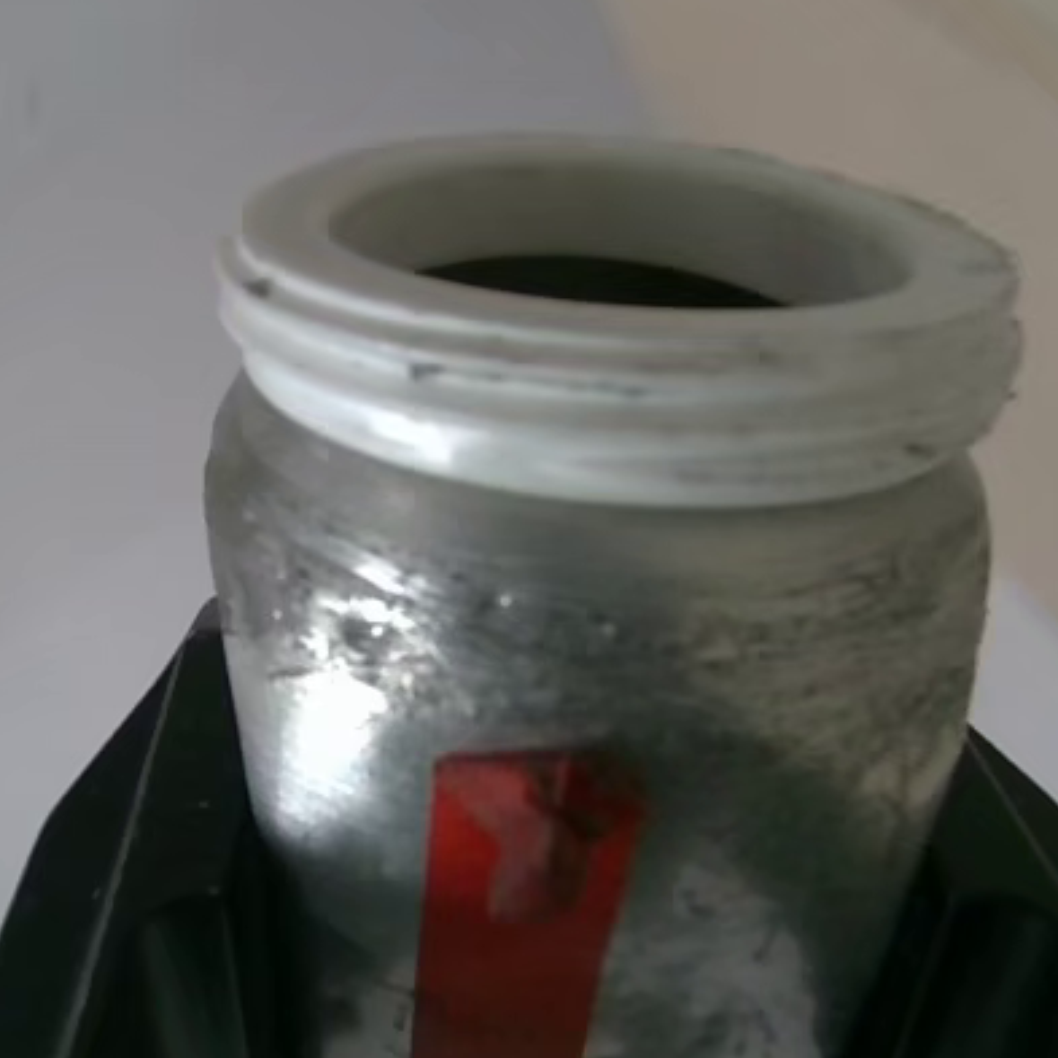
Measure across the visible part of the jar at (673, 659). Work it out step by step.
Physical span ≈ 4.3 cm
Edges: (227, 631), (972, 678)
Span in pixels = √((972 − 227)² + (678 − 631)²) = 746 px
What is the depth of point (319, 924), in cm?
6.3
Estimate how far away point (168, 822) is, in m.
0.063
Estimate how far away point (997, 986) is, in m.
0.062
